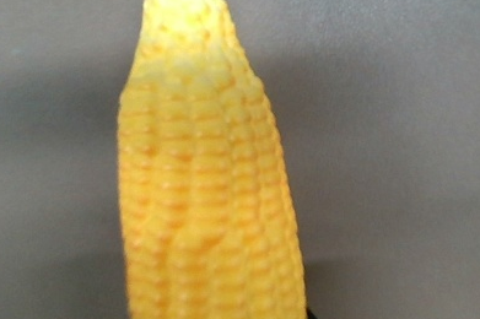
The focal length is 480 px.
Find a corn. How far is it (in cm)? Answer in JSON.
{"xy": [215, 269], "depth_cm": 11.6}
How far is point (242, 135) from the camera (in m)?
0.124
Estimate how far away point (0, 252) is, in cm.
17.0
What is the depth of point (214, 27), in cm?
13.4
